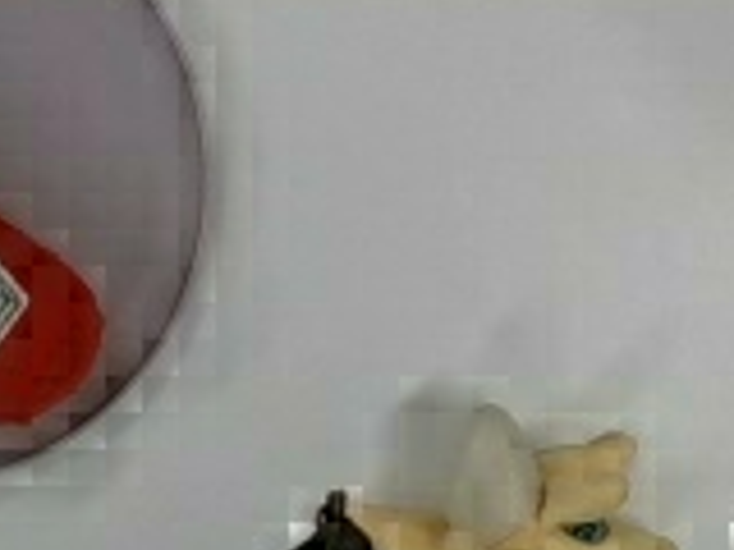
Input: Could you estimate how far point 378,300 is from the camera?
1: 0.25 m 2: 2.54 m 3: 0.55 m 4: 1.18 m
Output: 3
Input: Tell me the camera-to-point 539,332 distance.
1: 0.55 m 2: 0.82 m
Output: 1
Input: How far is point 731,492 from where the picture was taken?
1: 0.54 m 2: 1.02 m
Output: 1
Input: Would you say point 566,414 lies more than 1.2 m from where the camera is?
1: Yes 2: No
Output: 2
